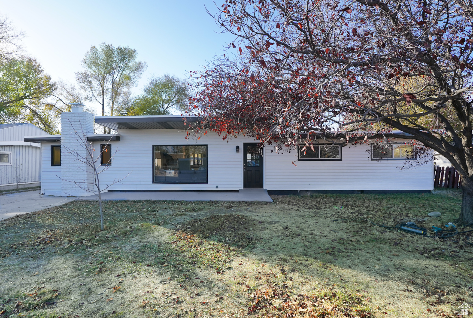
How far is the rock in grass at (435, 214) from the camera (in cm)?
619.9
